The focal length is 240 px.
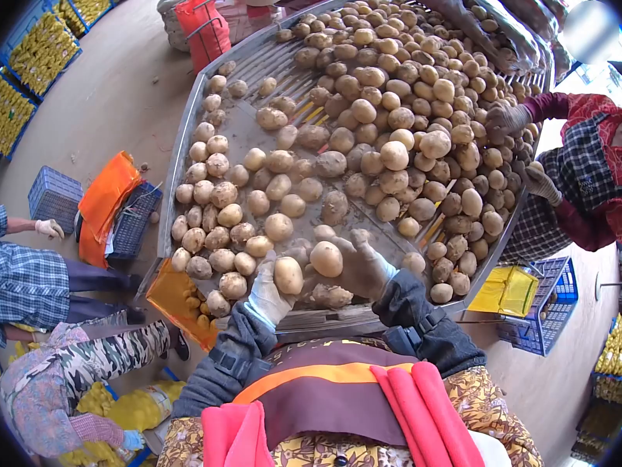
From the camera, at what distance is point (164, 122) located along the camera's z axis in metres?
1.354

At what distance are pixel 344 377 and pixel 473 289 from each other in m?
0.444

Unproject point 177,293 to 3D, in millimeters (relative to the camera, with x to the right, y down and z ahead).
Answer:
(-513, 233, 794)

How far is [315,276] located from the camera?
16.17 inches

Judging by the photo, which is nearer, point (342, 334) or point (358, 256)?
point (358, 256)

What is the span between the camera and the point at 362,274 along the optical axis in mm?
388

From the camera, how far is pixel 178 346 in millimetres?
1159

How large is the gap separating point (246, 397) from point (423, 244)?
0.507m

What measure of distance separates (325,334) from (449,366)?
0.854 feet

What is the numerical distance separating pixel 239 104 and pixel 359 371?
676 mm

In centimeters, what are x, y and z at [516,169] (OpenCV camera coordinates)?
(67.7, -20.9, 54.4)

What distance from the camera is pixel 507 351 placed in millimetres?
1160

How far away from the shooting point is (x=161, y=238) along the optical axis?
0.506 m

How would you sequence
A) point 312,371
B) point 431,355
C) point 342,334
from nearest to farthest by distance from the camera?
point 312,371 → point 431,355 → point 342,334

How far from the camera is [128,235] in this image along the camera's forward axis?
115.0 centimetres

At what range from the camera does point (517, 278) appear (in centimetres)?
98.3

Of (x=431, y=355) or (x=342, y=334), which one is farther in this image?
(x=342, y=334)

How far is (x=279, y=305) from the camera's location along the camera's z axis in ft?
1.269

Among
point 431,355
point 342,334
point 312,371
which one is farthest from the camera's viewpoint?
point 342,334

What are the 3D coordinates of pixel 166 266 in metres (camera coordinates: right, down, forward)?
(-0.417, 0.095, 0.593)

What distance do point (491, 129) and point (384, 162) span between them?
395 millimetres

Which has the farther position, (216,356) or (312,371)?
(216,356)

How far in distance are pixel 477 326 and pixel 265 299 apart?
1539 mm
